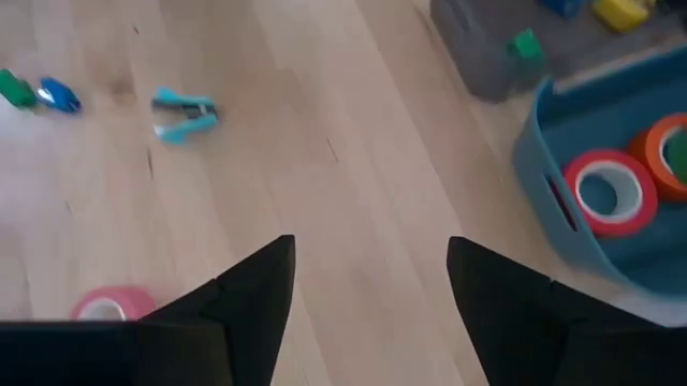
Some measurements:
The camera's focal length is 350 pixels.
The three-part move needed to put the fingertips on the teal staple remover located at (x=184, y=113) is 15.5 cm left, 1.2 cm up and 22.6 cm forward.
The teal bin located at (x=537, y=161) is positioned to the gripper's right.
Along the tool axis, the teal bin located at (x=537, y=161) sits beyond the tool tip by 12.2 cm.
